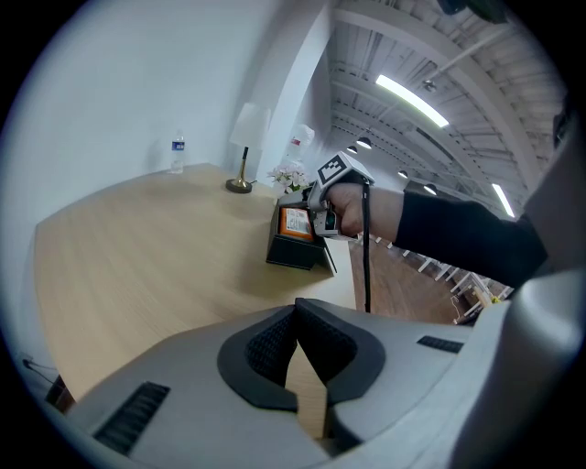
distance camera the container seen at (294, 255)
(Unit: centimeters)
32.7 centimeters
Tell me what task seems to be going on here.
Someone seems to be using a hand-held gripper to handle an orange item at a dark box.
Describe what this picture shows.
A fisheye view from a gripper shows a light wooden table with a water bottle, a lamp, flowers and a dark box holding something orange, while a person's hand holds another device by the box.
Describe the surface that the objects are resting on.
They are resting on a light wood-coloured tabletop next to a pale wall.
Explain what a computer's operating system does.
An operating system manages a computer's hardware and lets other programs run on it.
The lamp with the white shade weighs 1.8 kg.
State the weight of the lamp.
The lamp weighs 1.8 kg.
